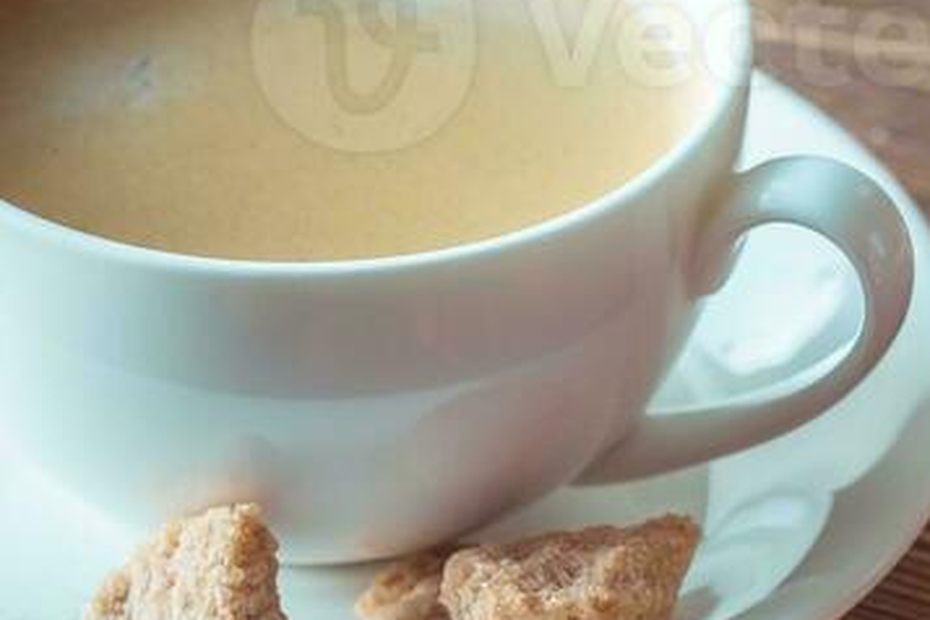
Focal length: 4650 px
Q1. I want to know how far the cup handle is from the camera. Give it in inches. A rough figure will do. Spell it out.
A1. twenty-three inches

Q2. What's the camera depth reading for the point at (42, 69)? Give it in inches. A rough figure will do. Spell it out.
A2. twenty-two inches

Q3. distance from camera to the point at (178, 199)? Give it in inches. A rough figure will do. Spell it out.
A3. twenty-two inches

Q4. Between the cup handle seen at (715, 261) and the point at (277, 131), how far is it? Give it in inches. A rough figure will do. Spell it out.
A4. two inches

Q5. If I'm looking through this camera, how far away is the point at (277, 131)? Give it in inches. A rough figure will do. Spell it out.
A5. twenty-two inches

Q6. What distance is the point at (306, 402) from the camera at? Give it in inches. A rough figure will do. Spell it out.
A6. twenty-one inches

